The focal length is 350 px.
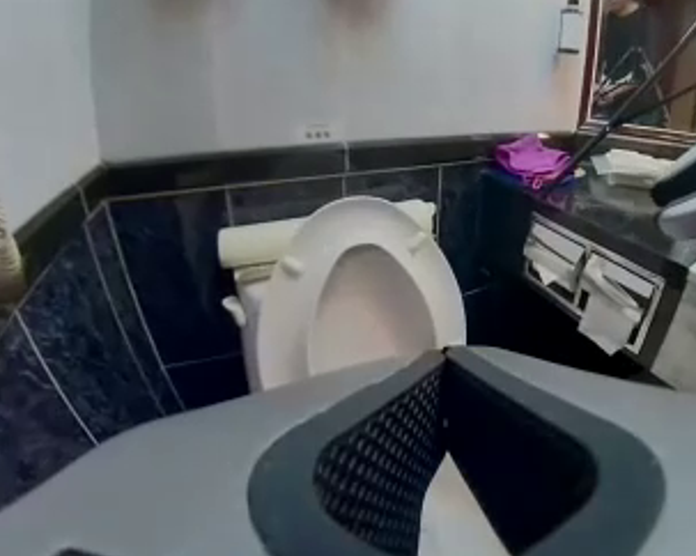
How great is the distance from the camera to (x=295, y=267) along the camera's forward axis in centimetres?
54.3

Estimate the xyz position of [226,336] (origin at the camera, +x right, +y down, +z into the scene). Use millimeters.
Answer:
(-275, 137, 831)

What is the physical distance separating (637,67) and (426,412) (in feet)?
4.03

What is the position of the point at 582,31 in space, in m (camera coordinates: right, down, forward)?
(0.561, -0.591, 0.575)

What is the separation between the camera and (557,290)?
2.140ft

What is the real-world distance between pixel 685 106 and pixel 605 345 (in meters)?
0.77

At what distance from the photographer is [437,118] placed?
2.233 ft

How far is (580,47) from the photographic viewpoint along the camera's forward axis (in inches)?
23.08

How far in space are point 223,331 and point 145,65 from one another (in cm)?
56.1

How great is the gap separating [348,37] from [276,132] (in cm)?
22.4

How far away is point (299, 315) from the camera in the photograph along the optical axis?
56.5cm

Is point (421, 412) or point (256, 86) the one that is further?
point (256, 86)

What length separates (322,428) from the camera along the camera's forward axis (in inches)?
3.15

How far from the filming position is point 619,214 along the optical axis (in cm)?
52.5

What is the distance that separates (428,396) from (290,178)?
62.8 cm

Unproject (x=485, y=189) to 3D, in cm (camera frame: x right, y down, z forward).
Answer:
(33.7, -21.0, 79.3)

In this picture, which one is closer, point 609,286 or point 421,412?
point 421,412

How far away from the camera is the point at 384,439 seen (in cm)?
9.0

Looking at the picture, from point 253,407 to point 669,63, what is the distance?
2.383 ft

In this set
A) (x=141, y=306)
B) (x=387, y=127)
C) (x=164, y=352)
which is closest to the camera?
(x=387, y=127)

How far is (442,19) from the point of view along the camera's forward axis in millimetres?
560

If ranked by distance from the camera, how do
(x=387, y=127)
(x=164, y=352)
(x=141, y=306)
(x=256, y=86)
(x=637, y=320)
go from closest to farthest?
1. (x=637, y=320)
2. (x=256, y=86)
3. (x=387, y=127)
4. (x=141, y=306)
5. (x=164, y=352)
